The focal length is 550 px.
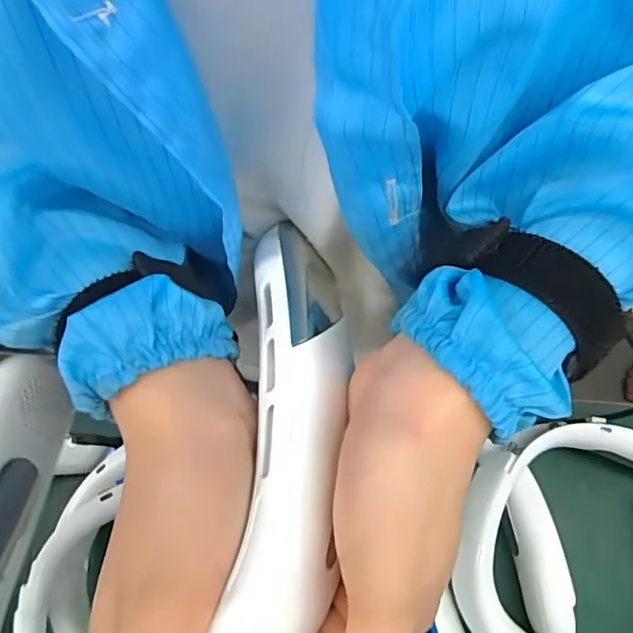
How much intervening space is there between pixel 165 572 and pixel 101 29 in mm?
143

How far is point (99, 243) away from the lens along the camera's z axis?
0.716ft

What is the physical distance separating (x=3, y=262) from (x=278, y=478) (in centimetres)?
12.8

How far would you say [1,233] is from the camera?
20.4cm

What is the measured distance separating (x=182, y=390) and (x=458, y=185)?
0.412 feet

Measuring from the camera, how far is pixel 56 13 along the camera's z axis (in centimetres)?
12.9

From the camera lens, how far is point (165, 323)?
19.4cm

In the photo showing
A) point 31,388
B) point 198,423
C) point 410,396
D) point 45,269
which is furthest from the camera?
point 31,388

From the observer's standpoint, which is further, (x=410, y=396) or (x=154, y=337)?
(x=154, y=337)

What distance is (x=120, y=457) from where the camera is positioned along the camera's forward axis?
0.45 metres

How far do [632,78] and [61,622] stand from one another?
45.8 cm

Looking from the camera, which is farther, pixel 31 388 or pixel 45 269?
pixel 31 388

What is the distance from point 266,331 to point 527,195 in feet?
0.36

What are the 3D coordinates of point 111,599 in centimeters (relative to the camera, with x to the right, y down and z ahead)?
(-6.1, 8.4, 16.2)

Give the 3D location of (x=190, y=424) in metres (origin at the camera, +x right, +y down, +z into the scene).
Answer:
(-0.041, 0.036, 0.181)

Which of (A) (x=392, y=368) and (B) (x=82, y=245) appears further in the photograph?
(B) (x=82, y=245)

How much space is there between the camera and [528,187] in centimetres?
20.2

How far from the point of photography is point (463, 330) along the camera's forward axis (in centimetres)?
16.3

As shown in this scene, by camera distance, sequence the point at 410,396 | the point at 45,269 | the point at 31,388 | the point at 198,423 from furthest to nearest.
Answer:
1. the point at 31,388
2. the point at 45,269
3. the point at 198,423
4. the point at 410,396

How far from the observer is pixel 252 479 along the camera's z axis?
178 mm

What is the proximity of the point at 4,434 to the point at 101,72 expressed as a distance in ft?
0.69

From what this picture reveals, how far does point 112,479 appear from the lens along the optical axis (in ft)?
1.46

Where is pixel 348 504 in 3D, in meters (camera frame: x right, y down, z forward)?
(0.009, 0.054, 0.157)
